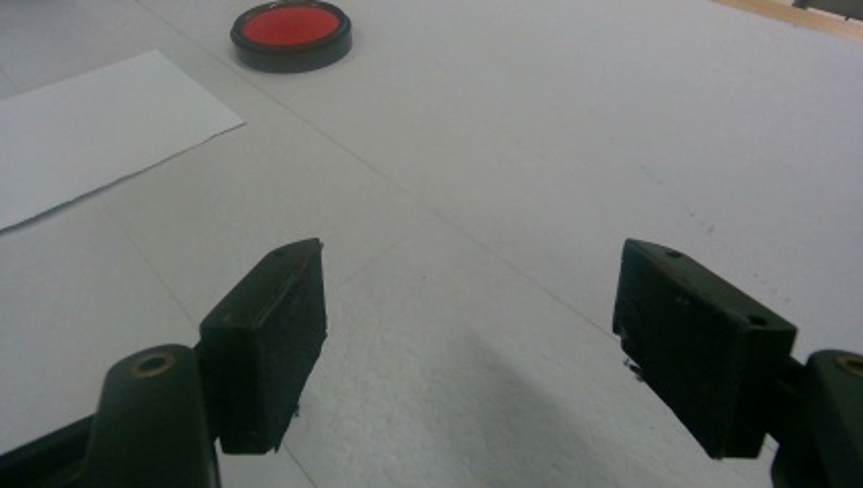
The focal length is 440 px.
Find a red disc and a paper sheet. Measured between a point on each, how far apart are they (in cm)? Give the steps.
Red disc: pixel (290, 25), depth ≈ 25.8 cm
Paper sheet: pixel (94, 127), depth ≈ 21.1 cm
Difference across the image ≈ 10.7 cm
Depth difference = 25.8 - 21.1 = 4.7 cm
Distance = sqrt(difference across the image^2 + depth difference^2) = sqrt(10.7^2 + 4.7^2) = 11.7 cm
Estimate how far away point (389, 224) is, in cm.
17.2
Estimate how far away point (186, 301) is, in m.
0.148
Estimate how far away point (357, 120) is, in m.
0.217
